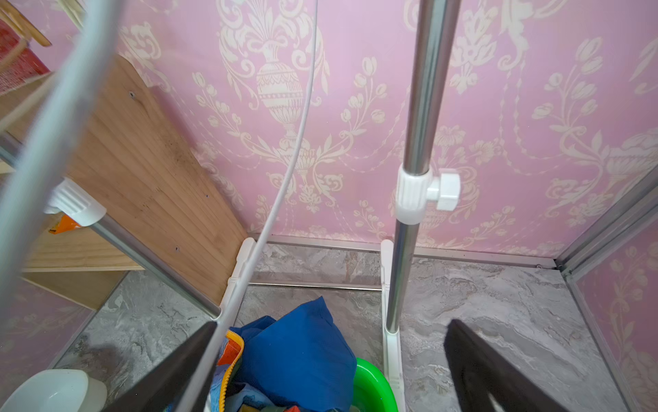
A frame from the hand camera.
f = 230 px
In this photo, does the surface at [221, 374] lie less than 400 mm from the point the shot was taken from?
yes
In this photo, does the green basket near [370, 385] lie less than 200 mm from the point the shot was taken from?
no
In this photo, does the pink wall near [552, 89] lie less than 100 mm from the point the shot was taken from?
no
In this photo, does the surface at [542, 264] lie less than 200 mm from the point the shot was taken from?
no
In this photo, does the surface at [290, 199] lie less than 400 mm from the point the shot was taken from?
no
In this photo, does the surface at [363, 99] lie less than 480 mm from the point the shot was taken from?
yes
